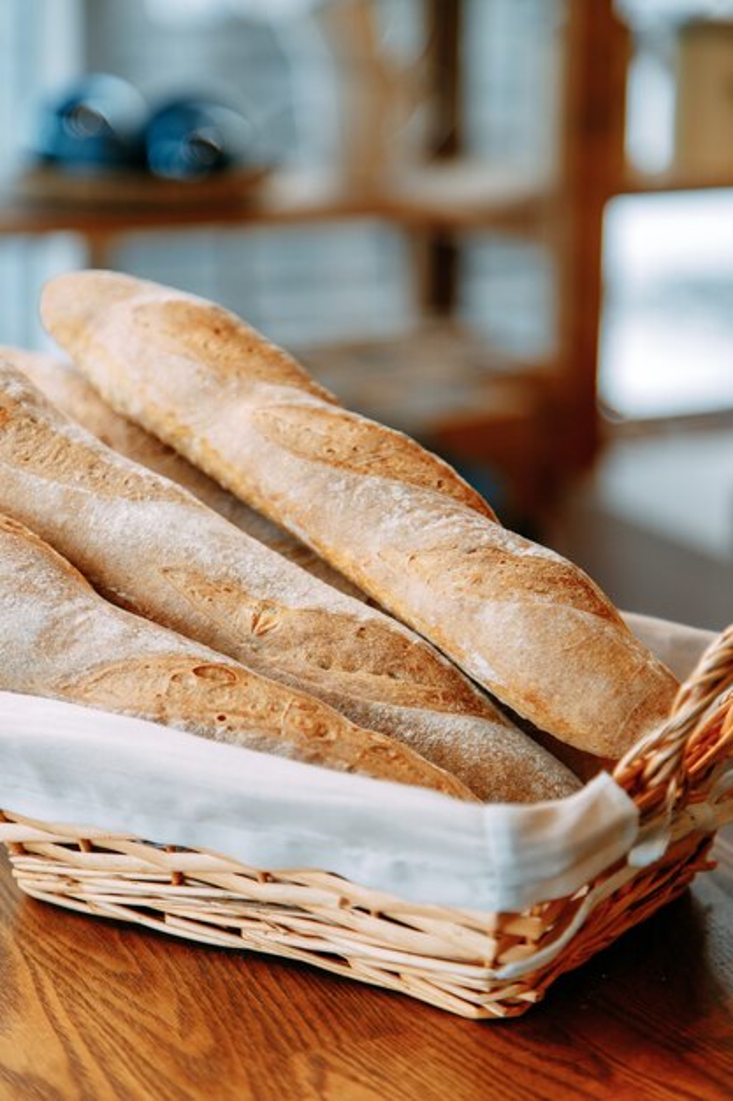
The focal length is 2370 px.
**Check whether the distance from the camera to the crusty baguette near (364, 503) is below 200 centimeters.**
yes

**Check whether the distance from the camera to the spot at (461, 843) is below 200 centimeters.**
yes

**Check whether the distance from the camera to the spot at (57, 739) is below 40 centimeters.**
no

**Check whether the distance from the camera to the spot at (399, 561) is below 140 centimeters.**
yes

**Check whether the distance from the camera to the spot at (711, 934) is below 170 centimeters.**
yes

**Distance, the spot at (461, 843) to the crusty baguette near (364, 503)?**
25.8 centimeters

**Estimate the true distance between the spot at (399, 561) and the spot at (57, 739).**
19.9 centimeters

